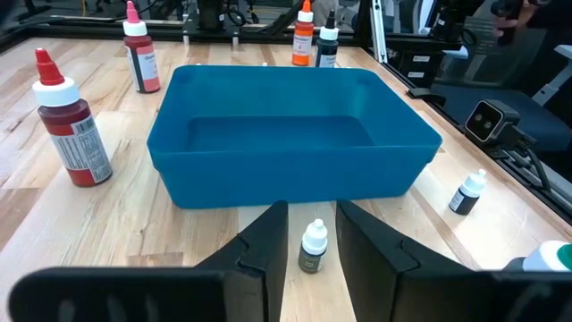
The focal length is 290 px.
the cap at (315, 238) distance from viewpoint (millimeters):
201
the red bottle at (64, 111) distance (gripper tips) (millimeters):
232
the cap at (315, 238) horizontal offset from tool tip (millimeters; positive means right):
8
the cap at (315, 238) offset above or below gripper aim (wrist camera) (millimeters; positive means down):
62
